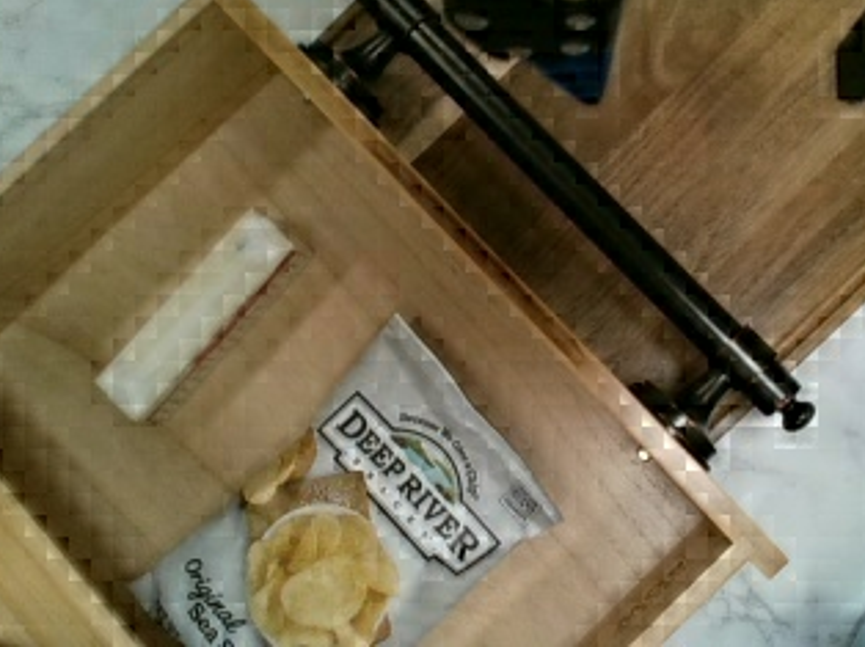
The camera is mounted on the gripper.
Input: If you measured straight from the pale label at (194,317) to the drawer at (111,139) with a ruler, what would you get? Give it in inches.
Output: 3.6
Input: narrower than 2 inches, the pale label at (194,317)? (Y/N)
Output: Y.
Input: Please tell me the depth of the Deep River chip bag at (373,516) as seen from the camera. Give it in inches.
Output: 15.6
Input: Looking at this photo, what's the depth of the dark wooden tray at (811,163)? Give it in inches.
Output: 17.8
